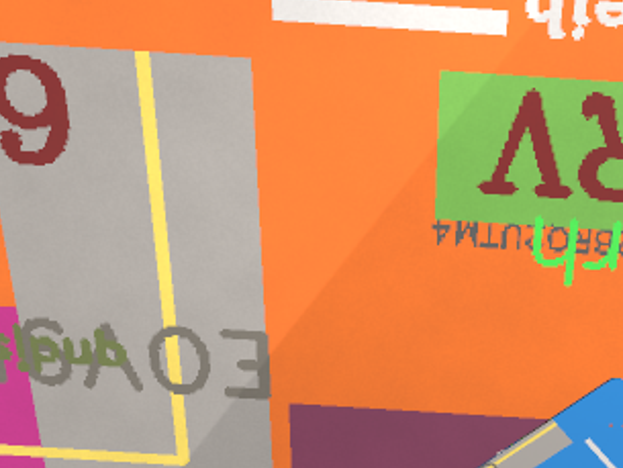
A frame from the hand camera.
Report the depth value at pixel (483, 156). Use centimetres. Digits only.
18.6
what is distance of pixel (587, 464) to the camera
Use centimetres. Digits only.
20.6
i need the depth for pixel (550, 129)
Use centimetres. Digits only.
18.1
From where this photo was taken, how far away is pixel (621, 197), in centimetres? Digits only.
18.3
